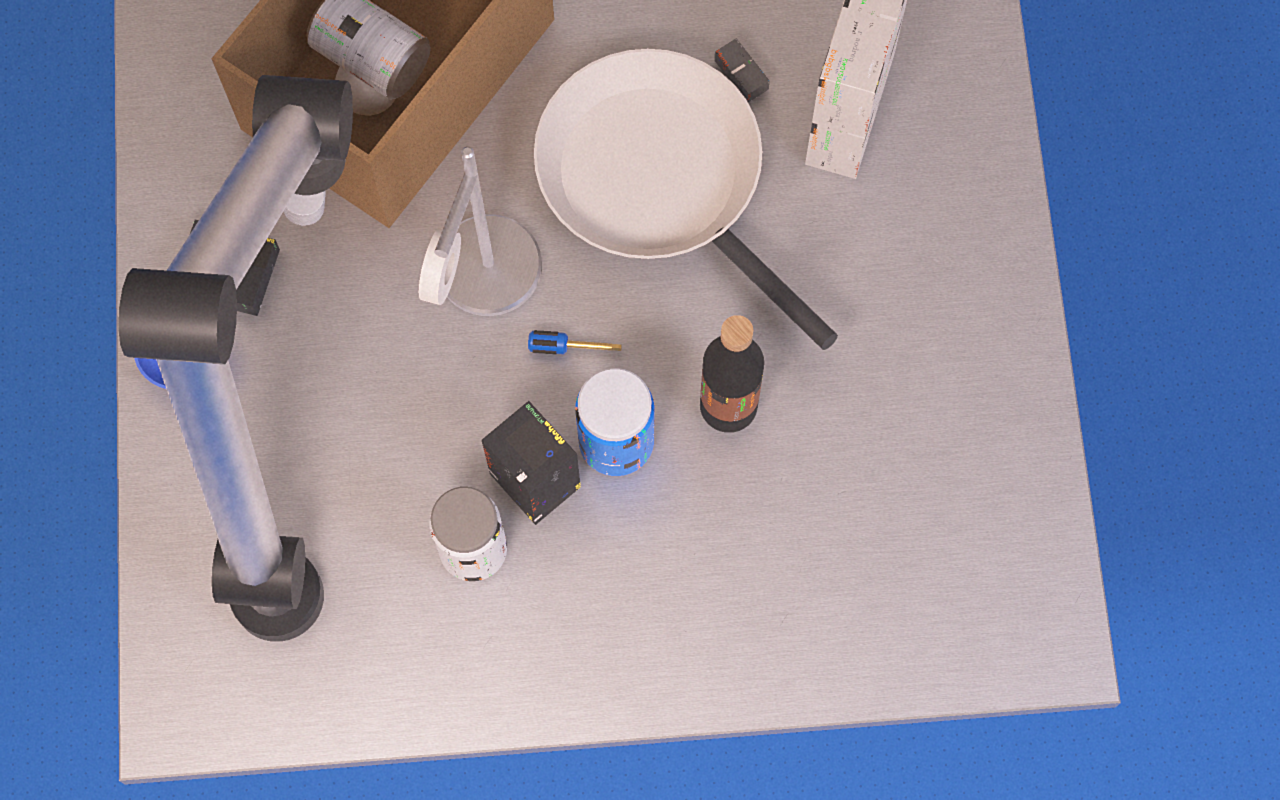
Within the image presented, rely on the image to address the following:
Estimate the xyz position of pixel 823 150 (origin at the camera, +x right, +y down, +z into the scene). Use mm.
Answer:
(192, -261, 2326)

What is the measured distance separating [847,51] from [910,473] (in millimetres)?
433

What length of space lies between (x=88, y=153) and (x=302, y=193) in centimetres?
133.6

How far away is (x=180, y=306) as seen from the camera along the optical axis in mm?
1686

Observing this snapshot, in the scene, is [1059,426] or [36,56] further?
[36,56]

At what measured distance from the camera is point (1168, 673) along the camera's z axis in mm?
3056

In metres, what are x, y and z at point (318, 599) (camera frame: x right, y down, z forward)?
(-0.319, 0.198, 2.200)

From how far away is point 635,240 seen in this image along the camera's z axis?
92.29 inches

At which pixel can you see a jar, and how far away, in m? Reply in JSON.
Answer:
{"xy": [468, 533], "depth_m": 2.121}

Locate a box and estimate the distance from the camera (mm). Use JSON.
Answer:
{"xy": [853, 83], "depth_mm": 2171}

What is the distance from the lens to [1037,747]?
3025mm

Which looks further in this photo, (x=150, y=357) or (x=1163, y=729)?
(x=1163, y=729)

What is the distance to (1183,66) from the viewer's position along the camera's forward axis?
3.33m

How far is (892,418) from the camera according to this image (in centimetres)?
228.8

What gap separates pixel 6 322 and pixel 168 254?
3.179 ft

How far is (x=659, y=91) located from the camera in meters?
2.40

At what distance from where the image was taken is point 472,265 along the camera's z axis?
2.33 meters

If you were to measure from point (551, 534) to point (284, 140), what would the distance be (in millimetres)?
560

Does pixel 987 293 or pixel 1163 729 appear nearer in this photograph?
pixel 987 293
